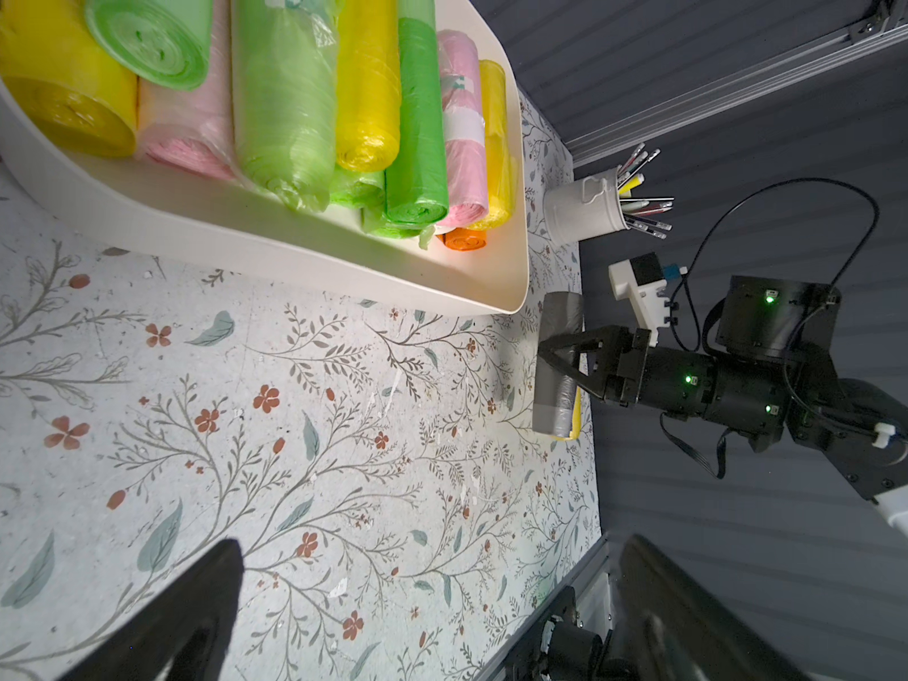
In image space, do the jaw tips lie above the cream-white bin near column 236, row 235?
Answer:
no
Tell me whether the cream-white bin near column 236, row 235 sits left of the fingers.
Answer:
yes
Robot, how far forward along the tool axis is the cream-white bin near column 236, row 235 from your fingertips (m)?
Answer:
0.097
